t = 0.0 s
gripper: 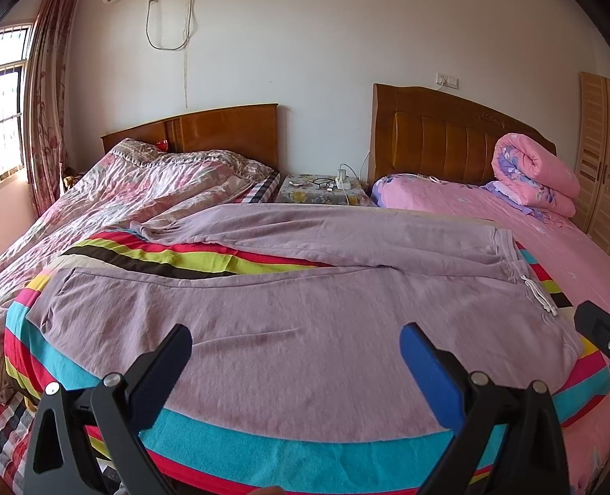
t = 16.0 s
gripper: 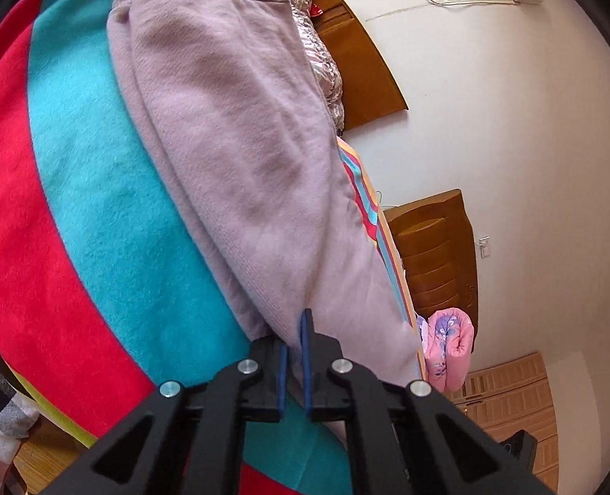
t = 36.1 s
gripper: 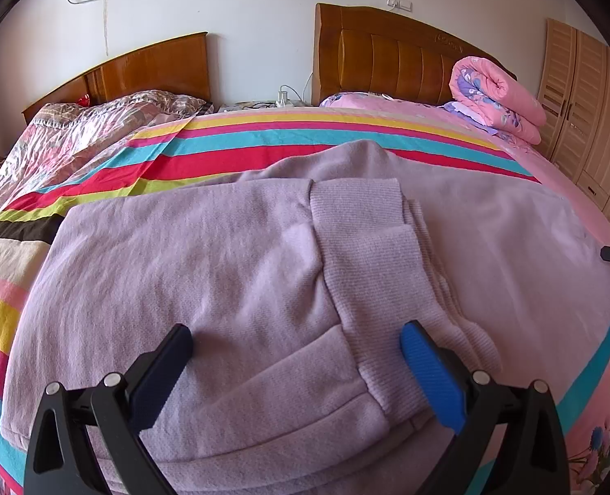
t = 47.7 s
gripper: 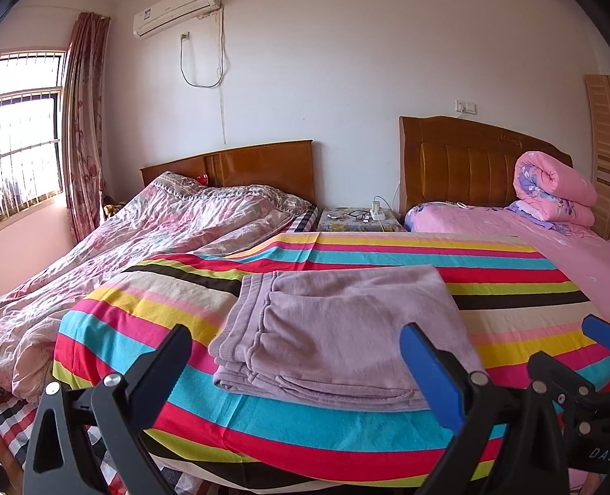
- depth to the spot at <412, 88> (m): 1.39
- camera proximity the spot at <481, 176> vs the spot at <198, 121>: spot at <481, 176>
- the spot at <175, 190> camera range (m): 1.61
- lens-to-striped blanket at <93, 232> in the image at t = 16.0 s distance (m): 0.07
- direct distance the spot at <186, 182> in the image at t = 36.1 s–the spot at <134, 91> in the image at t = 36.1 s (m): 1.47
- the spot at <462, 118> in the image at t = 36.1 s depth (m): 1.13
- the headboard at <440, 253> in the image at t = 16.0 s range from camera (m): 1.58
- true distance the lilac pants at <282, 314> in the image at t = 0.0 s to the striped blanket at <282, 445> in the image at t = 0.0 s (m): 0.17
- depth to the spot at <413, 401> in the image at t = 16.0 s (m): 0.06
